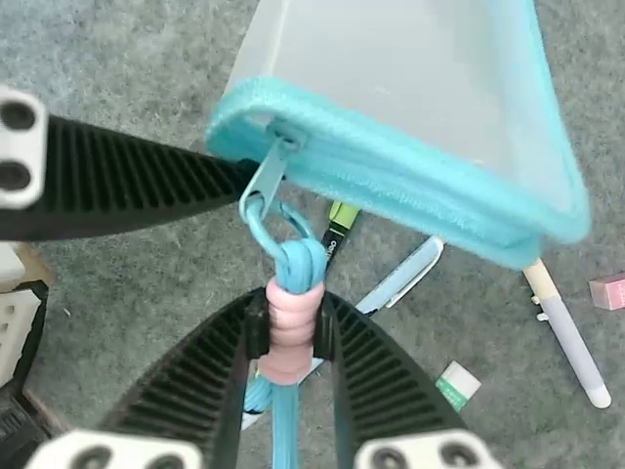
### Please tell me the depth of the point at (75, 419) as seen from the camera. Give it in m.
0.250 m

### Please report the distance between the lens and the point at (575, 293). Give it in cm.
27.1 cm

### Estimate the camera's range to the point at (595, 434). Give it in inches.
10.8 in

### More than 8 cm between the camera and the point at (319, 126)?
yep

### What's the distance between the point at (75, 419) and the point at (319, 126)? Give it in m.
0.237 m

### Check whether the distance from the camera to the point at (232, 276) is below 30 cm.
yep

